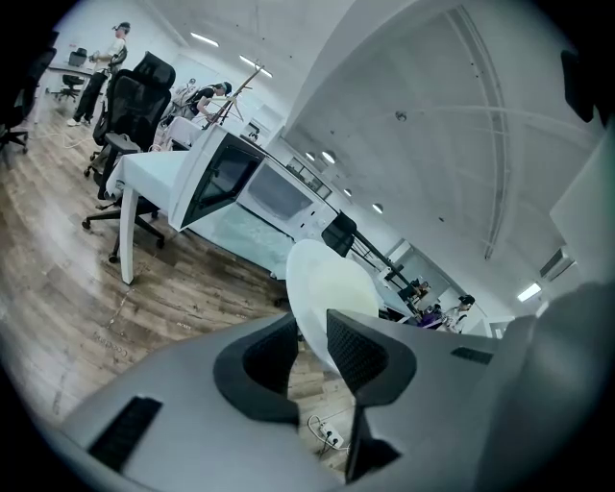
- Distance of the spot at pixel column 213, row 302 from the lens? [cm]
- 88.4 cm
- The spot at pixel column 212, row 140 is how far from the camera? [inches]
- 7.9 in
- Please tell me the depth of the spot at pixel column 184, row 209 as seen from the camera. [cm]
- 24.7 cm
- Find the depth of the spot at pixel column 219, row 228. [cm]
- 45.9 cm
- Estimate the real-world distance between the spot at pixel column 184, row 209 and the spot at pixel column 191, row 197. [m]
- 0.034 m
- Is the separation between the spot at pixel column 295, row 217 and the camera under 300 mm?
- No
